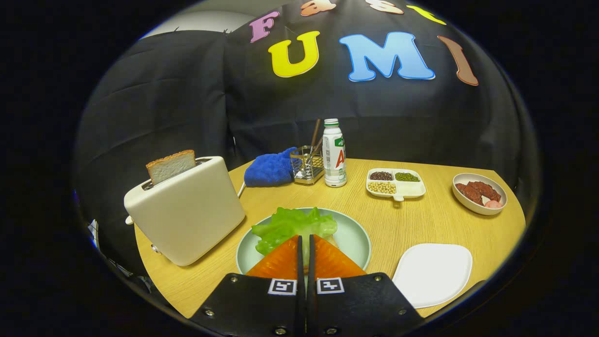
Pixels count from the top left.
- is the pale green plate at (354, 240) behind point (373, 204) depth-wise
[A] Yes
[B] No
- B
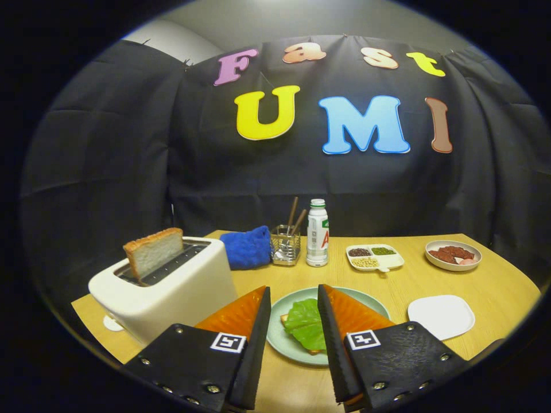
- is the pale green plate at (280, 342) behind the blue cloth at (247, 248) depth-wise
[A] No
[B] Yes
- A
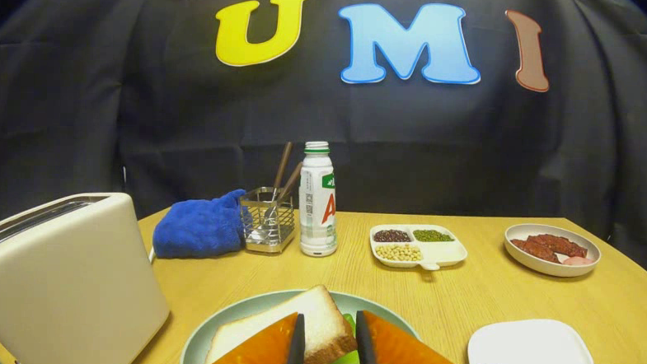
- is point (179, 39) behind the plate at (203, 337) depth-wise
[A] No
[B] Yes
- B
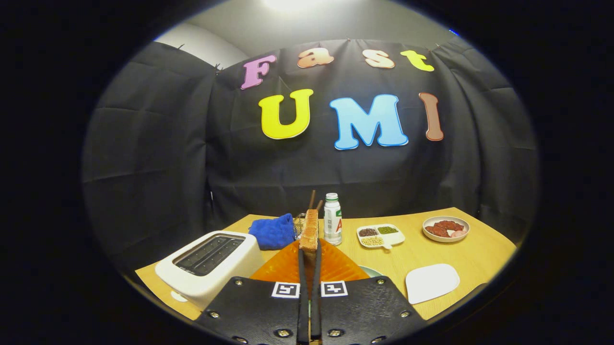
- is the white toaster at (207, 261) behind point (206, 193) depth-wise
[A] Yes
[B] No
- B
